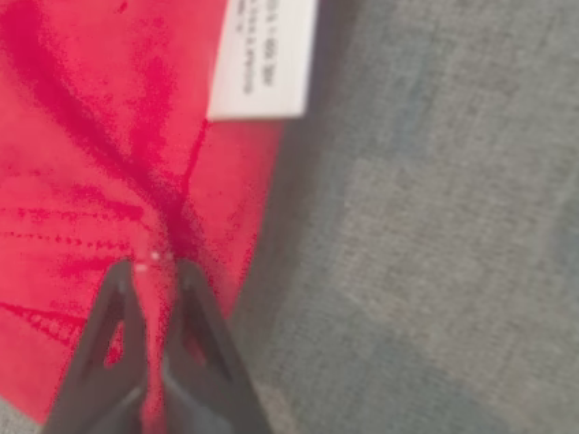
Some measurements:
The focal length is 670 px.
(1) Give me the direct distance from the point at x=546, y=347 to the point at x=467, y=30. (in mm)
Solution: around 56mm
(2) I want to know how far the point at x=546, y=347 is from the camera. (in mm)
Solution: around 119mm
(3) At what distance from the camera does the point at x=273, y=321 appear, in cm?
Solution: around 13cm
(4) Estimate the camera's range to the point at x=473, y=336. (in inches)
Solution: around 5in
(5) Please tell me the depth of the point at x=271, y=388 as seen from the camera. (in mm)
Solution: around 130mm
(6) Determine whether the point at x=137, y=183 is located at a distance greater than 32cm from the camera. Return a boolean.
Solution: false
